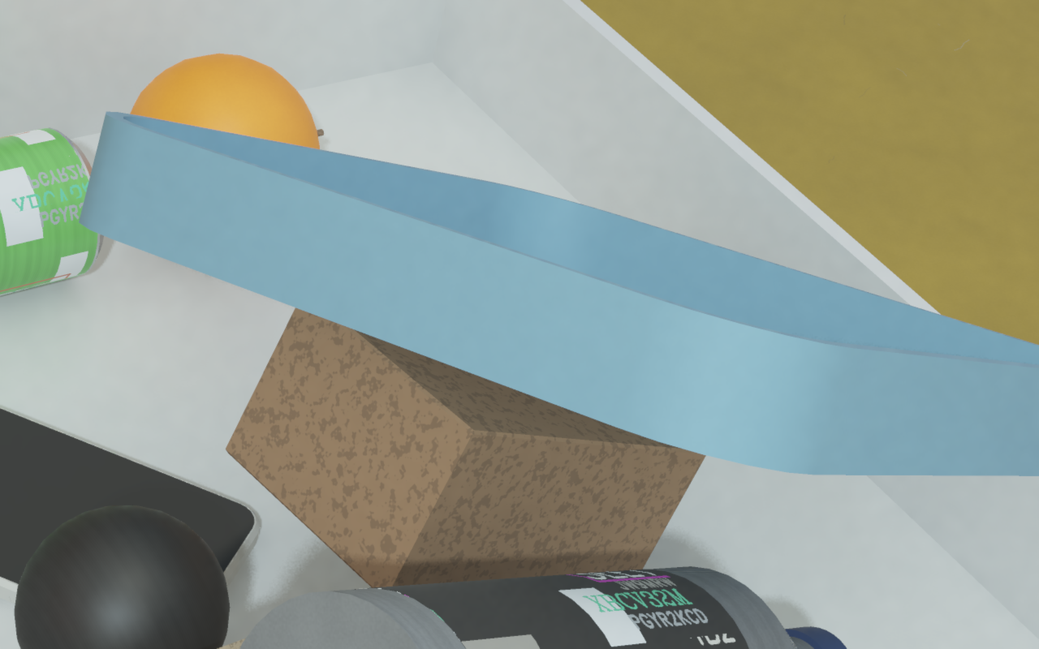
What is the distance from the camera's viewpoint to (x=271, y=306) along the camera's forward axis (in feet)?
2.739

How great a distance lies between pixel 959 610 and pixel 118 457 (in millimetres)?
288

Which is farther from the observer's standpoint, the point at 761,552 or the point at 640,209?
the point at 640,209

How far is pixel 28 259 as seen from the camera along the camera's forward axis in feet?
2.561

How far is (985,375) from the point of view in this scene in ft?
1.983

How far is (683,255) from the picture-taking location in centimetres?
80.2

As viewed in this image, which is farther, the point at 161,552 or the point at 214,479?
the point at 214,479

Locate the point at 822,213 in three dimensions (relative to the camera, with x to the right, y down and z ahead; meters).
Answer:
(0.109, -0.040, 0.829)

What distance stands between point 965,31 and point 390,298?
2.032 feet

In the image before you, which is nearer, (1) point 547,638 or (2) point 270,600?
(1) point 547,638

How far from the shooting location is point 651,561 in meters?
0.774

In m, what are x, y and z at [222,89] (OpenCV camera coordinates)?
(-0.104, -0.082, 0.808)

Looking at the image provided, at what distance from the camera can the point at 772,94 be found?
1.034 metres

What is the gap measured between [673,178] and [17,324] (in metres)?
0.253

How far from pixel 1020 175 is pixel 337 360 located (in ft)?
1.618

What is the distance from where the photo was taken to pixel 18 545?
70.5 centimetres

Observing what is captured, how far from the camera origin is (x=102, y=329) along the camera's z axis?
31.67 inches
